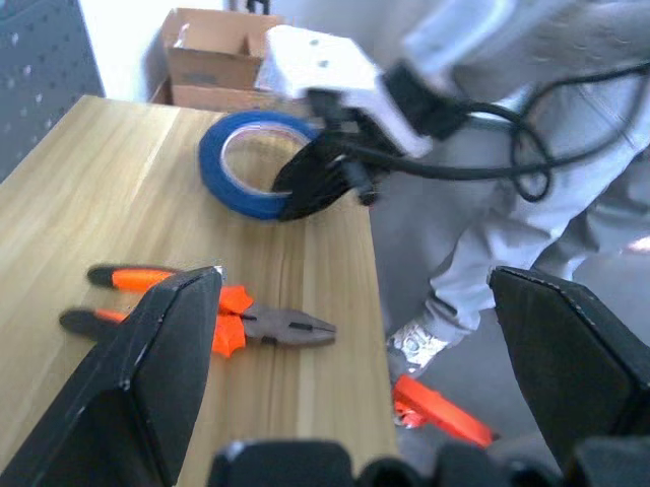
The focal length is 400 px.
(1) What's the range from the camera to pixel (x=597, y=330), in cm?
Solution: About 6.9 cm from the camera.
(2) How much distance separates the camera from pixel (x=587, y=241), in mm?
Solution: It's 832 mm away.
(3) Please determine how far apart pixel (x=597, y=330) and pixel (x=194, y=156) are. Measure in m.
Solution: Close to 0.353 m.
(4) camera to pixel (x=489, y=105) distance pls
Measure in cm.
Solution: Close to 23.2 cm.
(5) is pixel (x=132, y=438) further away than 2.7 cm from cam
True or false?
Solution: True.
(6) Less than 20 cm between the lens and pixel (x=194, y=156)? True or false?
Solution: False.
